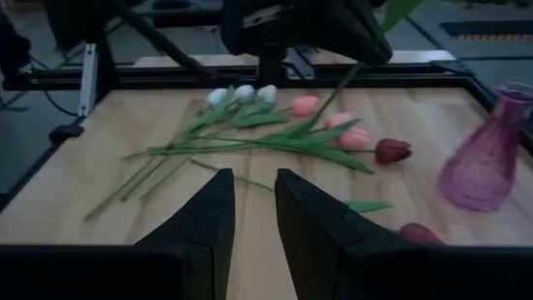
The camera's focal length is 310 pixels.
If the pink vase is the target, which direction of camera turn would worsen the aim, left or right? Left.
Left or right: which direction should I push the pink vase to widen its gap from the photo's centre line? Right.
